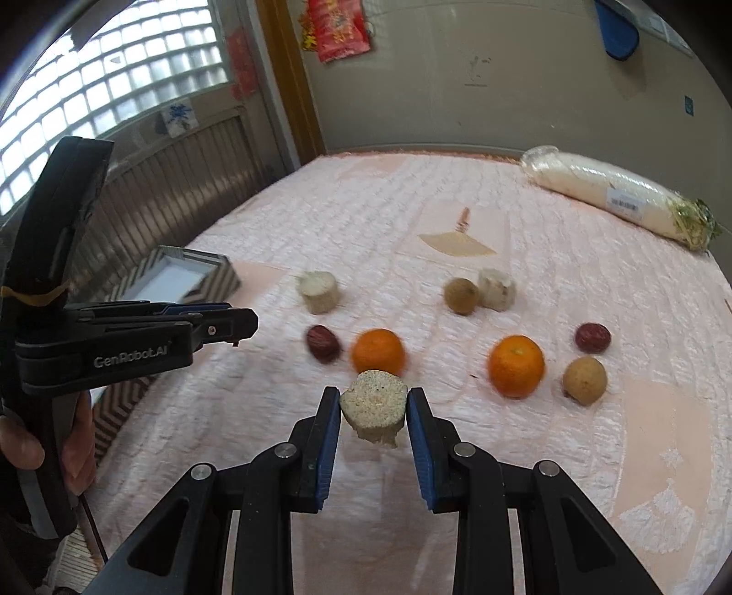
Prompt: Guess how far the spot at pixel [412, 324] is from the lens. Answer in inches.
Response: About 7.6 in

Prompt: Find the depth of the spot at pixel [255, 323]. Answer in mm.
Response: About 171 mm

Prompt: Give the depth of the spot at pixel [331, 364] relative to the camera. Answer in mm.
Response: About 183 mm

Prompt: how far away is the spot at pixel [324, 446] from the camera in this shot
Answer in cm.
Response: About 8.4 cm

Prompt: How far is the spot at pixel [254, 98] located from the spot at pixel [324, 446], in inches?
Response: About 32.3 in

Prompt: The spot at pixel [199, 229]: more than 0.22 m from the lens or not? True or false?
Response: True

